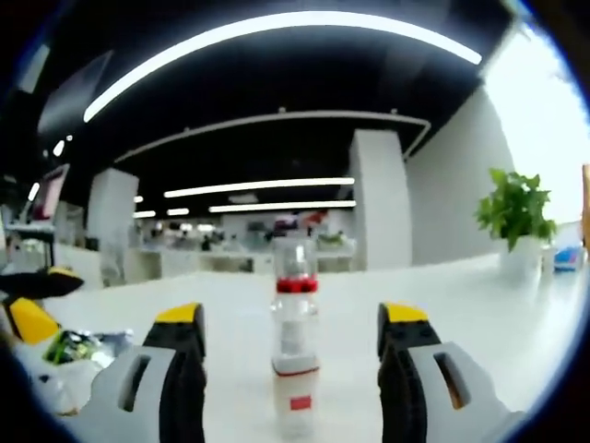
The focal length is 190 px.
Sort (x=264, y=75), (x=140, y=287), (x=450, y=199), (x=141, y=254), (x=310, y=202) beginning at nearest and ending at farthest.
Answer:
(x=140, y=287), (x=264, y=75), (x=450, y=199), (x=141, y=254), (x=310, y=202)

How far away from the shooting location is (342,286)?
65.4cm

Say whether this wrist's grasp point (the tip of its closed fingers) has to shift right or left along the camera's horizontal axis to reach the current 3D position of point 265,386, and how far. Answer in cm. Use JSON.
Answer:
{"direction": "left", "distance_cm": 4.1}

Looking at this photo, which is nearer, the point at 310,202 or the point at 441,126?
the point at 441,126

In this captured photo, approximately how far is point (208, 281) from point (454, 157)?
10.427 ft

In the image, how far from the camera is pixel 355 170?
2.954 m

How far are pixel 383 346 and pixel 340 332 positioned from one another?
268mm

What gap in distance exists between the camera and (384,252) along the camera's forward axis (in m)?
2.459

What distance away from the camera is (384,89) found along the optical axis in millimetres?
1927

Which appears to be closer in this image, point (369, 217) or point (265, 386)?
point (265, 386)

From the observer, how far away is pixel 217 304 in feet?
1.506

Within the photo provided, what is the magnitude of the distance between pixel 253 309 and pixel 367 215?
2406mm

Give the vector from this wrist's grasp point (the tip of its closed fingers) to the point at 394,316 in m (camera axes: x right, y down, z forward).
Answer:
(0.041, -0.007, -0.046)

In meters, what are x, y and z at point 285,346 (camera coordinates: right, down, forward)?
(-0.007, 0.114, 0.151)

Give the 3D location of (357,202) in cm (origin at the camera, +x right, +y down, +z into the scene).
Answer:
(100.3, -28.6, 292.8)

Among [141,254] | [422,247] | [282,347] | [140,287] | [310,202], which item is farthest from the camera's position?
[310,202]

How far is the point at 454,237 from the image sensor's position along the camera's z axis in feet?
6.983

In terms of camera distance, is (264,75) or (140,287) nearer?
(140,287)

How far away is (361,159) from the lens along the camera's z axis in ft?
8.676

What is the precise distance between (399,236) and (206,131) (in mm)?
3392

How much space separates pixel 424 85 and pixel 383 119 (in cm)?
91.0

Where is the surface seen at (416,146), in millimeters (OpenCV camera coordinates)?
(2345, -1418, 2989)

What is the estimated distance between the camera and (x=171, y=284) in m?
0.615

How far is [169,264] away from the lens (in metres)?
2.419

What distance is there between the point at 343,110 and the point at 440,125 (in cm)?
163.0

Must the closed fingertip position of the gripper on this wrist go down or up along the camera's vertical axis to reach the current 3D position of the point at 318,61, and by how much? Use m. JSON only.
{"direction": "up", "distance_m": 1.862}

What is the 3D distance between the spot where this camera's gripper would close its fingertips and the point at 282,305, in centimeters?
4.0
